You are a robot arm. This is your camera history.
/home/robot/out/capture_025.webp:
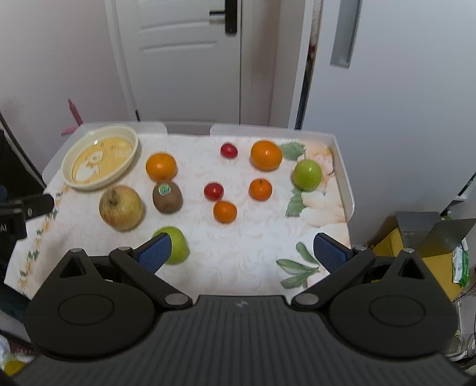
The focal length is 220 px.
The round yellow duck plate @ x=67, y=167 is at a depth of 15.4 inches.
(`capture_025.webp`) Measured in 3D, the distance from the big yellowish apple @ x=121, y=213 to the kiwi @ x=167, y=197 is 3.1 inches.
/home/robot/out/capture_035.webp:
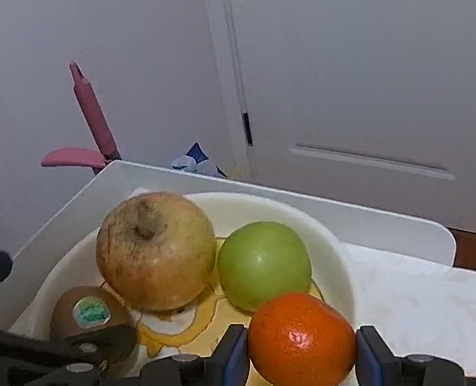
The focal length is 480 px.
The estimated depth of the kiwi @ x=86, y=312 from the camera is 10.0 inches.
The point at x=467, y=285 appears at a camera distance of 10.7 inches.
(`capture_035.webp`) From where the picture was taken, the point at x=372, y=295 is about 11.1 inches away.
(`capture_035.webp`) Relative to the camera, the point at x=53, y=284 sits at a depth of 11.4 inches.
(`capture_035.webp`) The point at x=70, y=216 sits 13.7 inches from the camera.
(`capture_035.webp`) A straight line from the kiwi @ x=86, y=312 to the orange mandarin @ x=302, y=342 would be 6.6 inches long.
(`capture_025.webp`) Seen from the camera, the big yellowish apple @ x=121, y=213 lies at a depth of 11.4 inches.
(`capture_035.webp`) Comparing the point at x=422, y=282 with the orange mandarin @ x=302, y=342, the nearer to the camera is the orange mandarin @ x=302, y=342.
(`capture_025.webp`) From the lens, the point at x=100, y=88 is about 40.8 inches away.
